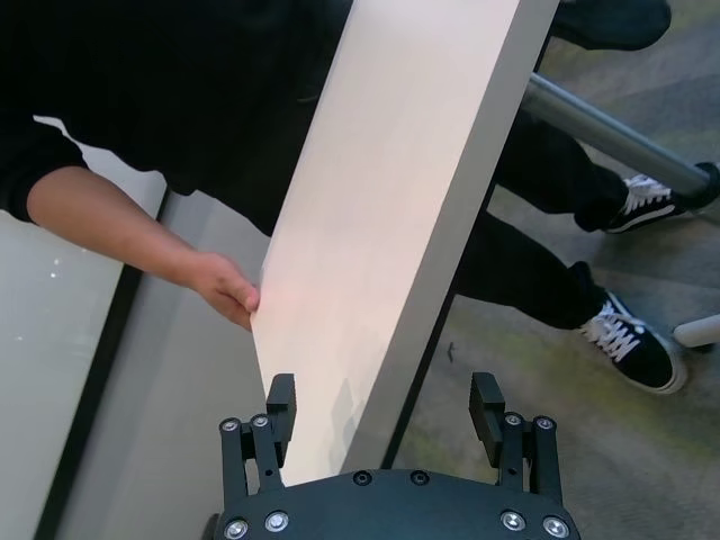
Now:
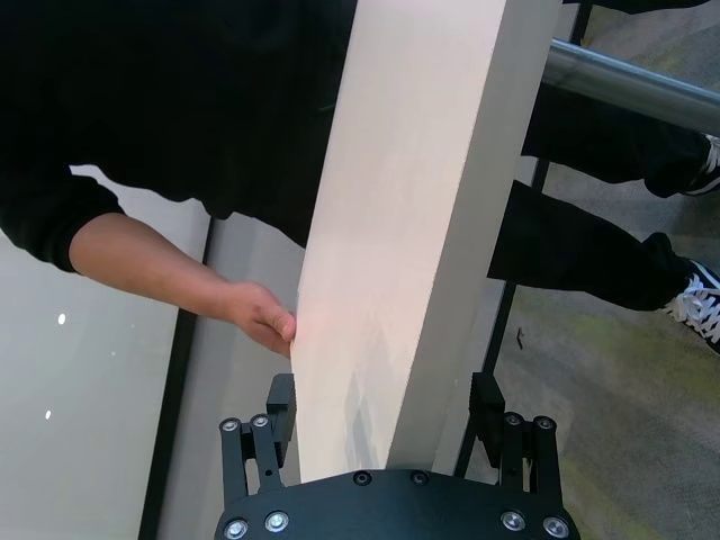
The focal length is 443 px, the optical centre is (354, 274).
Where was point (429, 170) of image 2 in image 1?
[435, 134]
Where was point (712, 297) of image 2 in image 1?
[620, 322]
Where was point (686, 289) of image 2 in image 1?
[600, 313]
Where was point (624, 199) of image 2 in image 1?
[555, 232]
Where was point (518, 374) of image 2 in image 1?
[445, 385]
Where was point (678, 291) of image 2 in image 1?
[593, 314]
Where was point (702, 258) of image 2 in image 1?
[614, 288]
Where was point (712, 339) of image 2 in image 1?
[616, 358]
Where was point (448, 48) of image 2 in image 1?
[461, 42]
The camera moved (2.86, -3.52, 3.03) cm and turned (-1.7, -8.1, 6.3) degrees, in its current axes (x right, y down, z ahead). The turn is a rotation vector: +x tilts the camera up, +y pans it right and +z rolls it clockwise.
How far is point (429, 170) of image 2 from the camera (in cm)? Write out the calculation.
In image 1: (435, 134)
Lens distortion: small
Without the rotation = (435, 134) rotated by (1.7, 8.1, -6.3) degrees = (485, 102)
Disparity in y = 102 - 170 = -68 px
Pixels from centre = 102 - 274 = -172 px
Depth = (focal length · move down - pixels from centre · move ahead) / disparity = (443 · (-3.52) - (-172) · 3.03) / (-68) = (-1559.36 - (-521.16)) / (-68) = -1038.2 / (-68) = 15.3 cm
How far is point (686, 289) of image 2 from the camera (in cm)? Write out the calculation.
In image 1: (600, 313)
Lens distortion: small
Without the rotation = (600, 313) rotated by (1.7, 8.1, -6.3) degrees = (691, 269)
Disparity in y = 269 - 289 = -20 px
Pixels from centre = 269 - 274 = -5 px
Depth = (focal length · move down - pixels from centre · move ahead) / disparity = (443 · (-3.52) - (-5) · 3.03) / (-20) = (-1559.36 - (-15.15)) / (-20) = -1544.21 / (-20) = 77.2 cm
